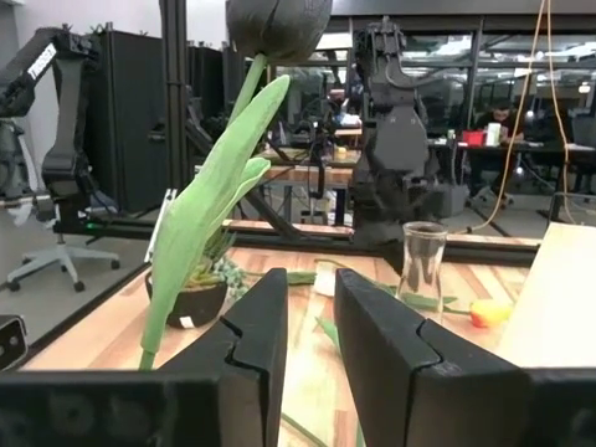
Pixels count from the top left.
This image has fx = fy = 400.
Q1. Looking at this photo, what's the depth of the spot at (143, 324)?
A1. About 48.7 cm.

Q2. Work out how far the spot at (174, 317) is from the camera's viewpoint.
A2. 47.0 cm.

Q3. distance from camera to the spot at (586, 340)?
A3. About 21.7 cm.

